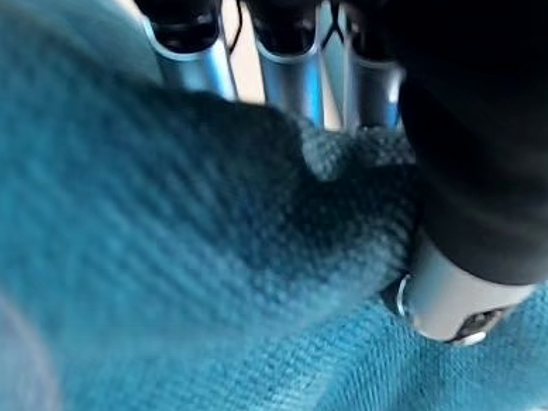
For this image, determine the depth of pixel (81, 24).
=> Around 100 millimetres.
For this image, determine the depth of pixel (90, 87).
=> Around 78 millimetres.
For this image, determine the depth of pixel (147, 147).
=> Around 80 millimetres.
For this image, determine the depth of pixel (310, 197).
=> Around 89 millimetres.
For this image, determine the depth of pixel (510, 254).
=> Around 69 millimetres.
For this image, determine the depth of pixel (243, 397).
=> Around 103 millimetres.
